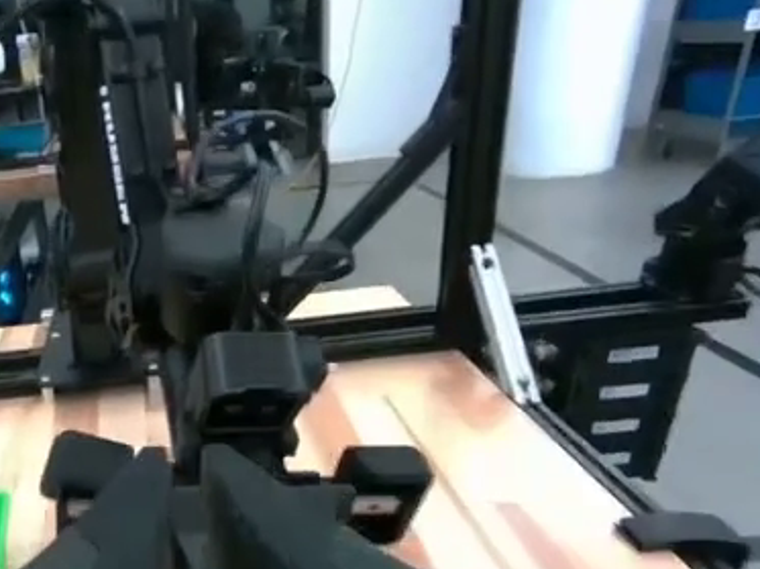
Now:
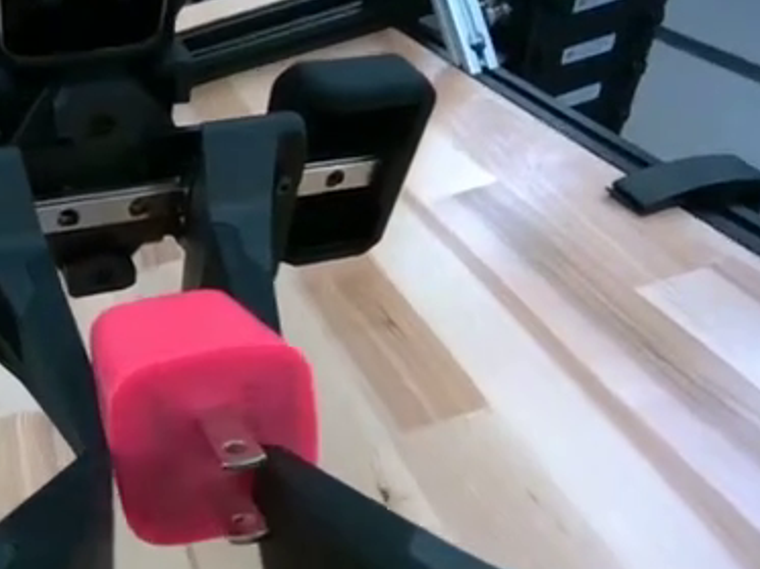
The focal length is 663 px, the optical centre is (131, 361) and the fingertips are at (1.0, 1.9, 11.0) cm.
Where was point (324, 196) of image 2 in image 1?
[367, 516]
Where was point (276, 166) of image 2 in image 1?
[336, 514]
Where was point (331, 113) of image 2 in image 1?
[371, 482]
